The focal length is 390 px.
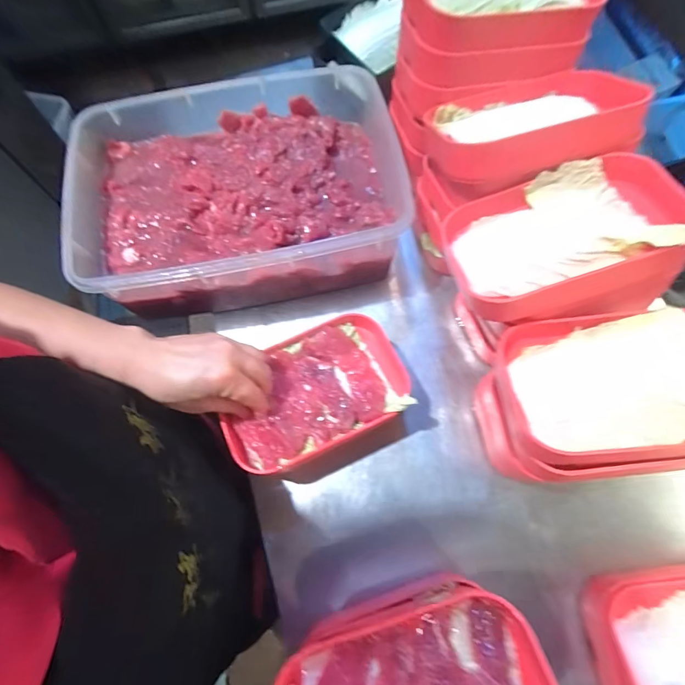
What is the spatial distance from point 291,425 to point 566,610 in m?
0.326

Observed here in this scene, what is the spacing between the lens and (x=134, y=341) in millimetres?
334

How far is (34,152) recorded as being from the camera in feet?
3.640

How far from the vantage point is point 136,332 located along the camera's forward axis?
1.126 feet

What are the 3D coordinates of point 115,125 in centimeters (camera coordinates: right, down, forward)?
(-28.3, -27.1, 48.7)

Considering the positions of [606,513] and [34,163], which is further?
[34,163]

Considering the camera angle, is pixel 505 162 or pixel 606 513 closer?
pixel 505 162

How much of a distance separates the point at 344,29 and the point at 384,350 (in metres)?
0.444

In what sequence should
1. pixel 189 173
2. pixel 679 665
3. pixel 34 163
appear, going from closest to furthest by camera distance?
pixel 679 665, pixel 189 173, pixel 34 163

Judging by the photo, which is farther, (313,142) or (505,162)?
(313,142)

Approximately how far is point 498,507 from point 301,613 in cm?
23.0

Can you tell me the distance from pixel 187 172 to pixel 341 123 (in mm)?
210

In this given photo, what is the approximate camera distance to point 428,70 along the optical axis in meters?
0.404

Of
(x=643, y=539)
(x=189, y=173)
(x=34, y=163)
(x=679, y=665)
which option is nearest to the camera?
(x=679, y=665)

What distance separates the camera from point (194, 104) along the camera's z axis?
0.488 m

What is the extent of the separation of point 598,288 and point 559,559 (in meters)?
0.278

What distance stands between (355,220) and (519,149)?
201 mm

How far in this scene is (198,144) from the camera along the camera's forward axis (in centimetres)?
50.5

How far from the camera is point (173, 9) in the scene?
1695 millimetres

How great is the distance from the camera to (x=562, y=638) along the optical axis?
1.232ft

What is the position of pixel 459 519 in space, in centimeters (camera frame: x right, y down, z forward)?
(12.5, 18.9, 41.8)

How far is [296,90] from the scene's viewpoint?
0.496 m

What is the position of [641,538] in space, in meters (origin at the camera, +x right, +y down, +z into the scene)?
(0.310, 0.203, 0.405)
